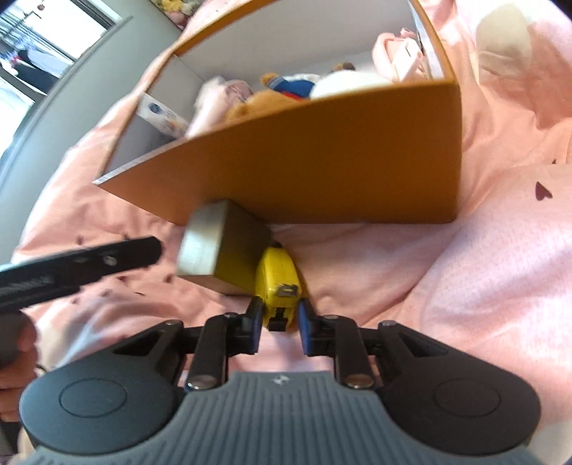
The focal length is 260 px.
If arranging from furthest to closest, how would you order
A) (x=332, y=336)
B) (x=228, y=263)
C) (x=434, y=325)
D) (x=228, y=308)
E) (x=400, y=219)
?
(x=228, y=308), (x=228, y=263), (x=400, y=219), (x=434, y=325), (x=332, y=336)

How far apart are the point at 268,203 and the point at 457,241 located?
0.415 ft

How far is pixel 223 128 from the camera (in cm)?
11.3

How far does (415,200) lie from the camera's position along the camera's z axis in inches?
5.39

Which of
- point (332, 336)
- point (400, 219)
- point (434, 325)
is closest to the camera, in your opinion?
point (332, 336)

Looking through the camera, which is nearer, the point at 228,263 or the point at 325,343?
the point at 325,343

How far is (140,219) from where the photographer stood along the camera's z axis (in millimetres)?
312

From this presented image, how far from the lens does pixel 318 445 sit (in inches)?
1.49

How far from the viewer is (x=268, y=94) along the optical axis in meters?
0.178

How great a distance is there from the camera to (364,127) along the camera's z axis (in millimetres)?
95

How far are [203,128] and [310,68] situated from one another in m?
0.186

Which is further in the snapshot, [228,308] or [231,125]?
[228,308]

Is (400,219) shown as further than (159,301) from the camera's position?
No

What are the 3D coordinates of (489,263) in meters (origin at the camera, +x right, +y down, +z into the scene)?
(0.095, 0.010, 0.094)

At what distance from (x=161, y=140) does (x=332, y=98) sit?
24.0cm

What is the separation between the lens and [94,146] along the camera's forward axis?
0.330 metres

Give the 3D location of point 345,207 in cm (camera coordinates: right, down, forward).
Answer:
(4.1, -2.1, 16.7)

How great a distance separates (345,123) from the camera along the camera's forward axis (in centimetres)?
9.5

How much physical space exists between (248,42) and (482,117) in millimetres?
268

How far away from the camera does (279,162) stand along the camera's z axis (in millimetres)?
134

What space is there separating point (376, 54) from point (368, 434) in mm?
265

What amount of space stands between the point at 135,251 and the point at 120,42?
6.819ft

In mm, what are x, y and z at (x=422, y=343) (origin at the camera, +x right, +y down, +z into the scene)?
(44, 32, 71)
